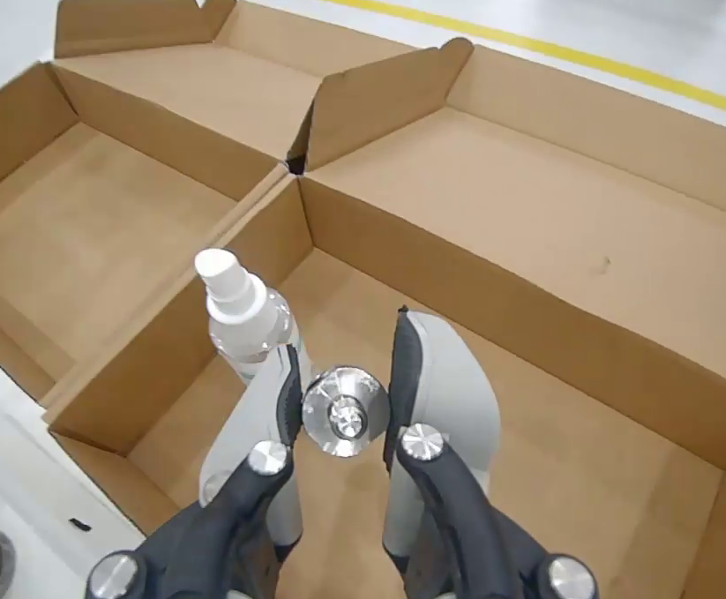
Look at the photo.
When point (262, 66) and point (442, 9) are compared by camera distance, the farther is point (442, 9).
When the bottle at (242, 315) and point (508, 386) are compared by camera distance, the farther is point (508, 386).
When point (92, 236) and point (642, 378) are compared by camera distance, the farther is point (92, 236).
